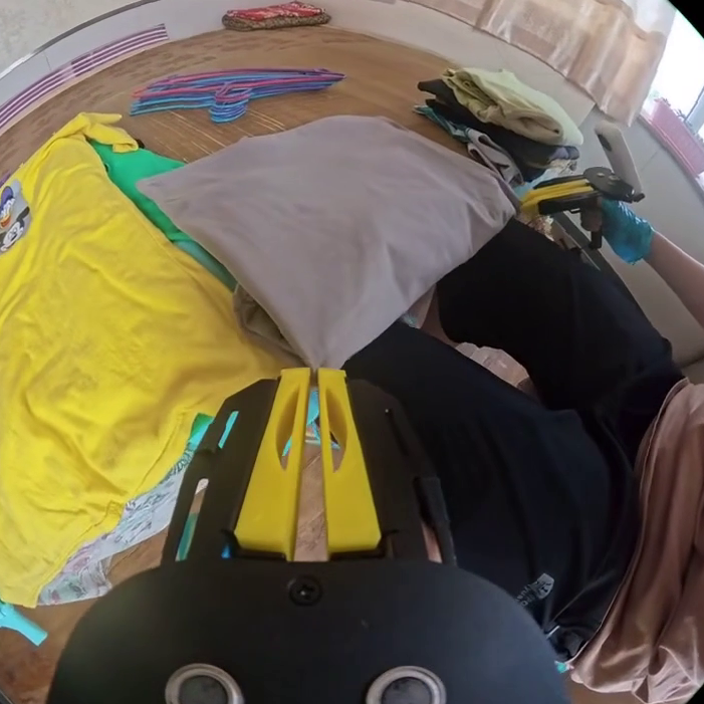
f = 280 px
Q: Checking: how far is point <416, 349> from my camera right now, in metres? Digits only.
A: 0.277
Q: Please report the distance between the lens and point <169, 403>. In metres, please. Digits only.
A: 0.193
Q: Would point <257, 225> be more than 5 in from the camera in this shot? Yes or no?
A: yes
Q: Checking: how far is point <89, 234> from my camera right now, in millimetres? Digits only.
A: 215
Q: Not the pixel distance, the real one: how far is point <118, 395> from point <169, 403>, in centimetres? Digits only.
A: 5.7
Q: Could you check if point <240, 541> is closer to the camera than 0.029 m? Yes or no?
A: no
